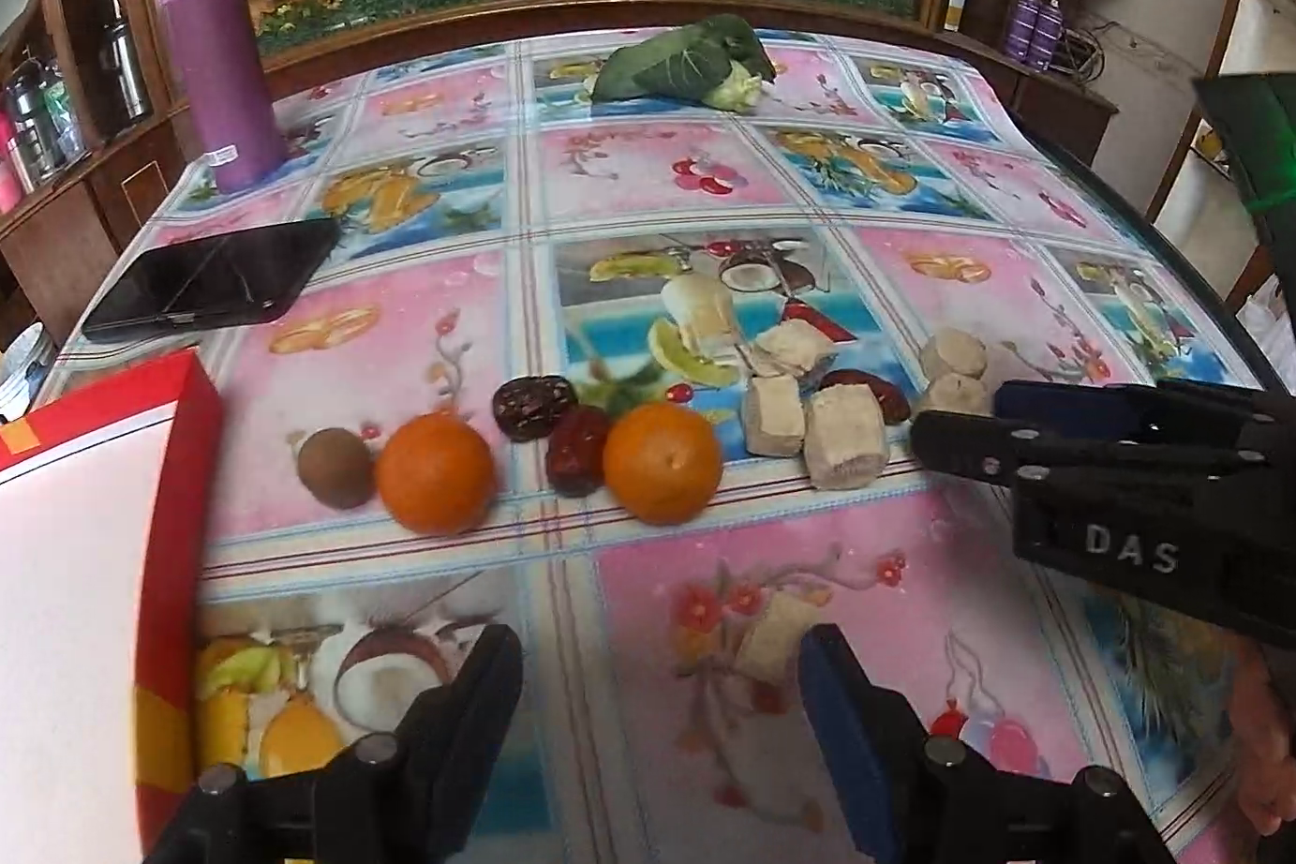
Q: If things can only be pushed rightward in the camera's view, which of the small orange fruit near x=664, y=464 or the black phone should be pushed to widen the gap between them?
A: the small orange fruit
Q: For someone standing across from the camera and looking straight back at it, is the black phone to the left or right of the small orange fruit near x=664, y=464?
A: right
Q: Sorting by position in the frame with the lowest in the image listed first, which of the small orange fruit near x=664, y=464 or the black phone comes first?
A: the small orange fruit
Q: If you slide a sheet of paper up over the printed photo from its bottom edge, which of the purple bottle near x=232, y=134 or the black phone gets hidden first?
A: the black phone
